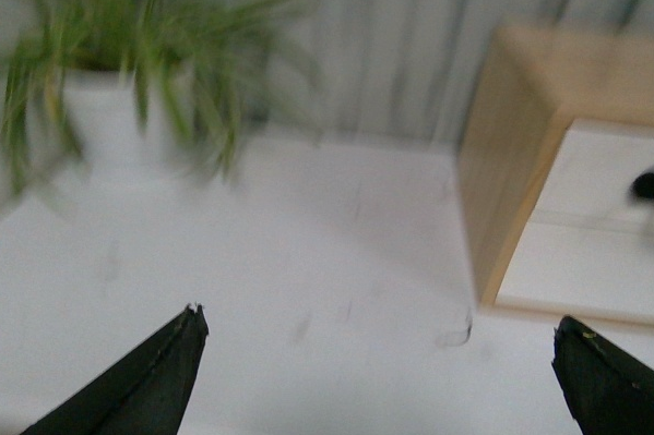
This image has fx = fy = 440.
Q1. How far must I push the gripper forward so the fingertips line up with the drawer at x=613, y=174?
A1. Approximately 21.7 centimetres.

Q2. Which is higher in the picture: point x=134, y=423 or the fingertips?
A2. The fingertips are higher in the picture.

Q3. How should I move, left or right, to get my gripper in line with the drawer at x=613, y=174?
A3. I'd say right.

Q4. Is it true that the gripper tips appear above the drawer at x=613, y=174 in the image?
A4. No.

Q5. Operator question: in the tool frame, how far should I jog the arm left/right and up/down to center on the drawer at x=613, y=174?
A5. Move 19.9 centimetres to the right and 6.2 centimetres down.

